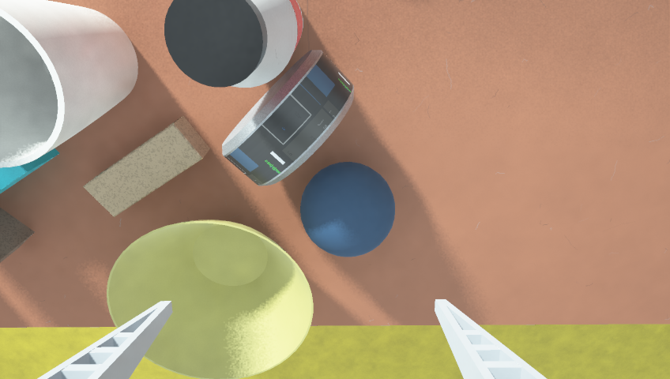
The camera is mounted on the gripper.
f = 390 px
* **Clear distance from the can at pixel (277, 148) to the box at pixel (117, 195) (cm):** 2.8
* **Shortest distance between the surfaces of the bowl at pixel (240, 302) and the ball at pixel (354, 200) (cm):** 1.8
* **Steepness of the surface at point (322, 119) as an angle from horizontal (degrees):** 31
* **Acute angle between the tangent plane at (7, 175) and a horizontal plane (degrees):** 0
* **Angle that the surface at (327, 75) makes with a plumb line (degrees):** 29
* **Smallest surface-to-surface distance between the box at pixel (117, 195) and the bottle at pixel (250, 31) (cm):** 6.4
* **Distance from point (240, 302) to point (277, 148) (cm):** 17.7
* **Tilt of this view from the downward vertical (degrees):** 25
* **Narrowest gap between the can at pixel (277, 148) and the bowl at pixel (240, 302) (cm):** 2.8
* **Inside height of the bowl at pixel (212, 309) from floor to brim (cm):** 6.2
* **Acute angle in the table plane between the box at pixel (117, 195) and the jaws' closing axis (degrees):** 32
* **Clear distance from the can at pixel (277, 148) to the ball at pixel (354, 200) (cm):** 2.5
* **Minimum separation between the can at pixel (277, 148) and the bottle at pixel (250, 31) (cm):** 0.6
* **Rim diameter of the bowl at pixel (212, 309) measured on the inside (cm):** 13.4
